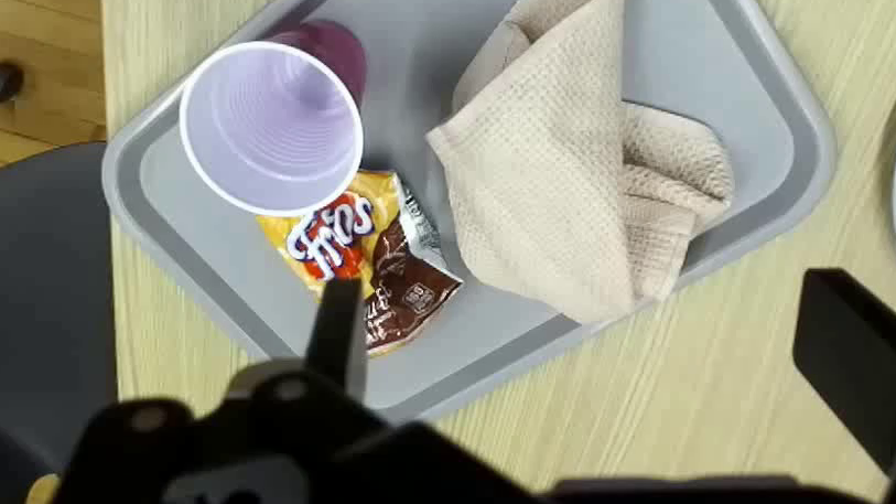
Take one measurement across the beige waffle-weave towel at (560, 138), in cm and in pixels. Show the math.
Physical span: about 18.5 cm
Edge pixels: (502, 22), (642, 301)
Apparent span = sqrt((642 - 502)^2 + (301 - 22)^2) = 312 px
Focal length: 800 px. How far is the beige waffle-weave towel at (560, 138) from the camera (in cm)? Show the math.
Depth = focal length * physical span / apparent span = 800 * 18.5 / 312 = 47.4 cm
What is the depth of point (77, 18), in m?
1.27
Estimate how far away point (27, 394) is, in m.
1.04
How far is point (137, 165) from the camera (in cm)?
54.9
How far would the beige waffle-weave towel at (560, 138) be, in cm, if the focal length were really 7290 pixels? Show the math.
Depth = focal length * physical span / apparent span = 7290 * 18.5 / 312 = 432.3 cm
